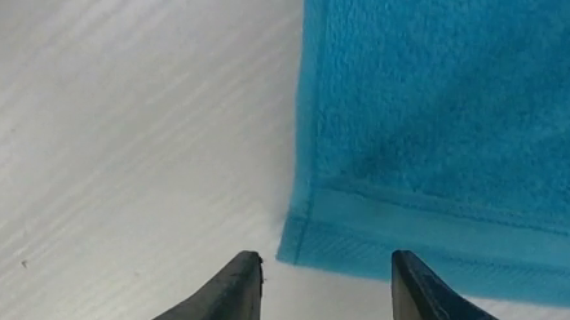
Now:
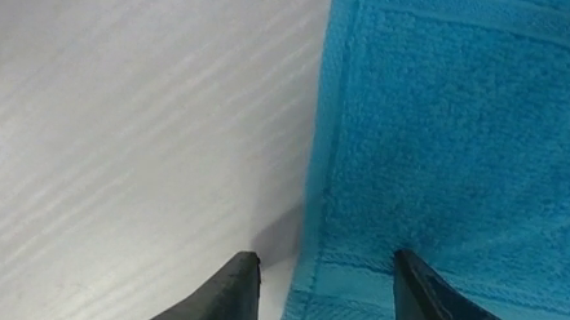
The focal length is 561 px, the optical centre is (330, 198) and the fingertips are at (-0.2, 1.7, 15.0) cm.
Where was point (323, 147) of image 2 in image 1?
[310, 63]
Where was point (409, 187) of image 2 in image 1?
[391, 101]
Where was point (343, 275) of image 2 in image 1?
[337, 201]
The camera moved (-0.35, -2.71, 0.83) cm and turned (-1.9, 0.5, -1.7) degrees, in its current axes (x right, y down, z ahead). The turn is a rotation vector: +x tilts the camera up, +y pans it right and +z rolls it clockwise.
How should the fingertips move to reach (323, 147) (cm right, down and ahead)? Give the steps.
In image 1: (310, 63)
Lens distortion: small
With the camera's turn undone = (310, 63) rotated by (1.9, -0.5, 1.7) degrees = (309, 42)
Disparity in y = 42 - 147 = -105 px
Pixels from centre = 42 - 198 = -156 px
Depth = (focal length * move down - pixels from centre * move ahead) / disparity = (561 * (-2.71) - (-156) * 0.83) / (-105) = (-1520.31 - (-129.48)) / (-105) = -1390.83 / (-105) = 13.2 cm
Right of the camera = (x - centre x) * depth / focal length = (323 - 330) * 13.2 / 561 = -0.2 cm
Down from the camera = (y - centre y) * depth / focal length = (147 - 198) * 13.2 / 561 = -1.2 cm
Offset = (right, down, depth) - fingertips = (-0.2, -1.2, 13.2) - (-0.2, 1.7, 15.0) = (0.0, -2.9, -1.8) cm
Between the fingers? no
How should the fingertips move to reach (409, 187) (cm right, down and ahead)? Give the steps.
In image 1: (391, 101)
Lens distortion: small
With the camera's turn undone = (391, 101) rotated by (1.9, -0.5, 1.7) degrees = (390, 84)
Disparity in y = 84 - 187 = -103 px
Pixels from centre = 84 - 198 = -114 px
Depth = (focal length * move down - pixels from centre * move ahead) / disparity = (561 * (-2.71) - (-114) * 0.83) / (-103) = (-1520.31 - (-94.62)) / (-103) = -1425.69 / (-103) = 13.8 cm
Right of the camera = (x - centre x) * depth / focal length = (409 - 330) * 13.8 / 561 = 1.9 cm
Down from the camera = (y - centre y) * depth / focal length = (187 - 198) * 13.8 / 561 = -0.3 cm
Offset = (right, down, depth) - fingertips = (1.9, -0.3, 13.8) - (-0.2, 1.7, 15.0) = (2.1, -2.0, -1.2) cm
Between the fingers? no
